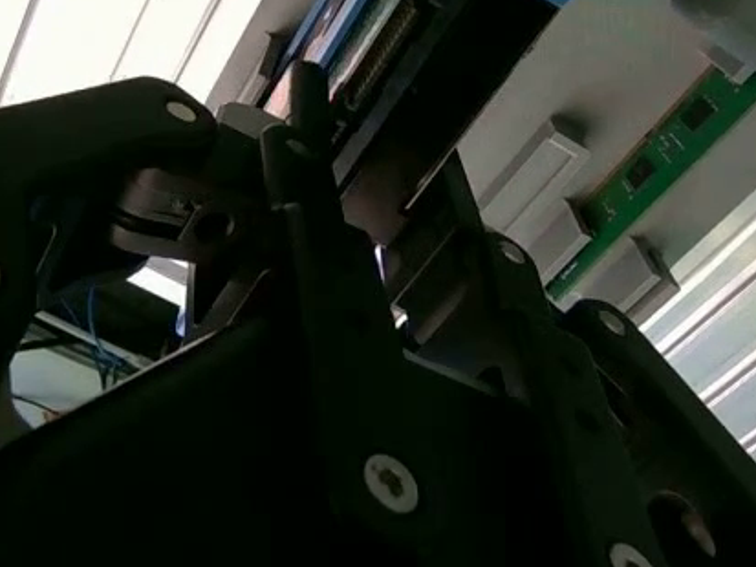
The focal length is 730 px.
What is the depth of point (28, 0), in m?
0.28
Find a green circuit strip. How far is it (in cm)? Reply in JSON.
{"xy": [709, 110], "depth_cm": 26.2}
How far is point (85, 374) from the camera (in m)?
1.34
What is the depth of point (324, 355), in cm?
7.7
